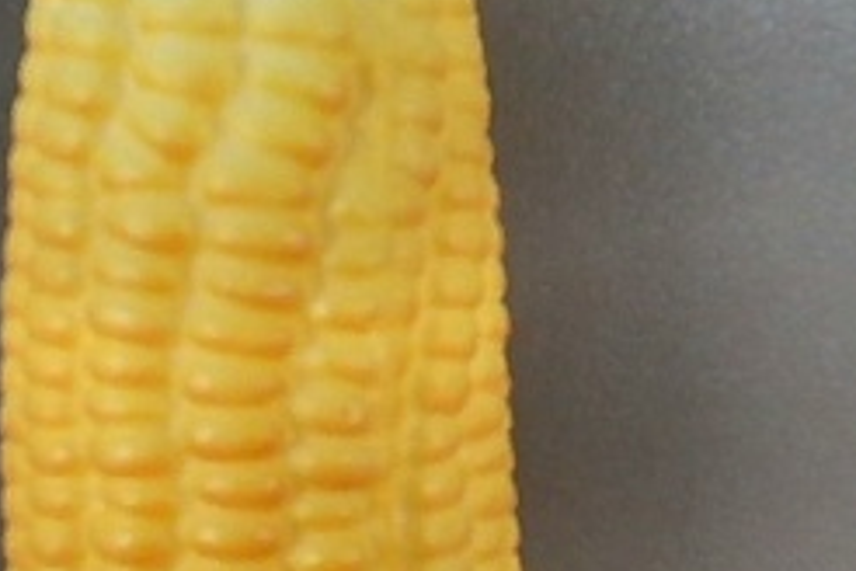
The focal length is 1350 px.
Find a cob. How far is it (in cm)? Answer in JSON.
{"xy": [255, 464], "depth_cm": 11.2}
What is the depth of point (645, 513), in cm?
14.1
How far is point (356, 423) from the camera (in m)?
0.11
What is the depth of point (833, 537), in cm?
14.1
